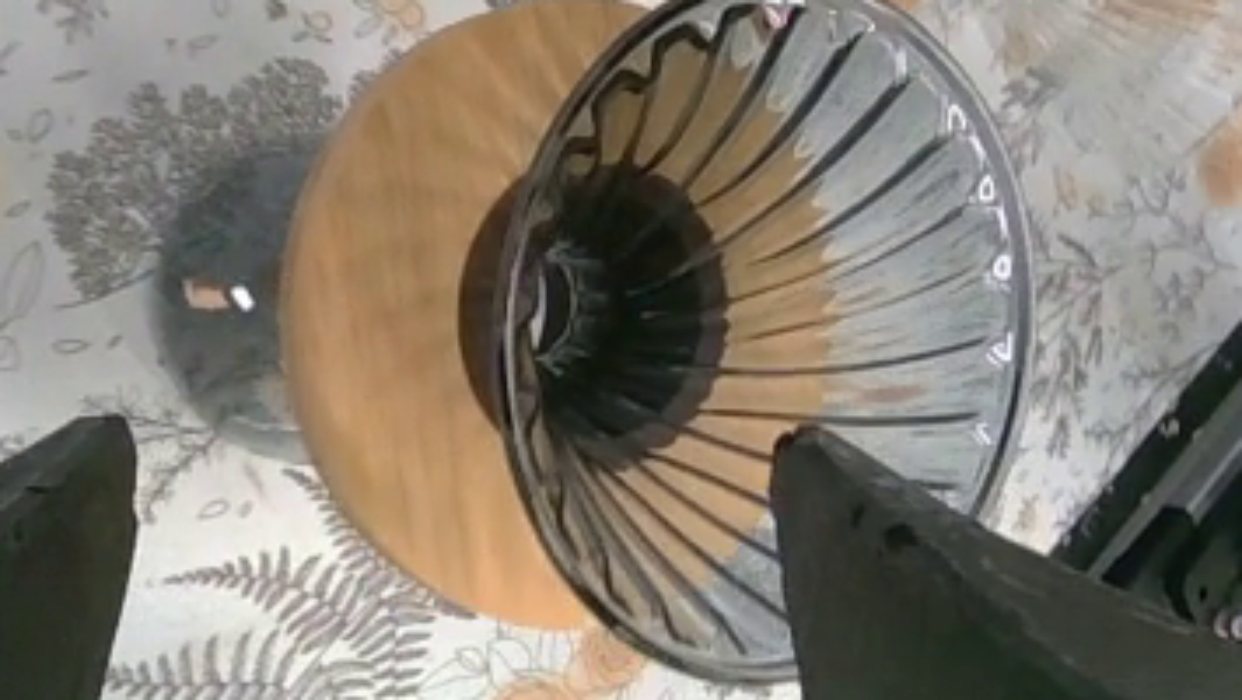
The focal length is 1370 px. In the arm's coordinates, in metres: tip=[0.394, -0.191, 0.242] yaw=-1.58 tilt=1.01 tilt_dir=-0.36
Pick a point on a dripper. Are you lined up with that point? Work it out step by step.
Dripper: pixel (453, 477)
Going straight down, the gripper lands at: (20, 385)
Error right in the picture ≈ 0.046 m
Error up in the picture ≈ -0.013 m
Picture right, in the arm's axes = (cos(yaw), sin(yaw)) = (cos(-1.58), sin(-1.58)) = (-0.009, -1.000)
Picture up, in the arm's axes = (-sin(yaw), cos(yaw)) = (1.000, -0.009)
Move = error right × picture right + error up × picture up = 0.046 × (-0.009, -1.000) + (-0.013) × (1.000, -0.009) = (-0.013, -0.046) m
Target = tip + move = (0.394, -0.191) + (-0.013, -0.046) = (0.381, -0.237) m
Distance to move = √((-0.013)² + (-0.046)²) = 0.048 m
Lined up (within 0.02 m)? 0.048 ≥ 0.02, so no
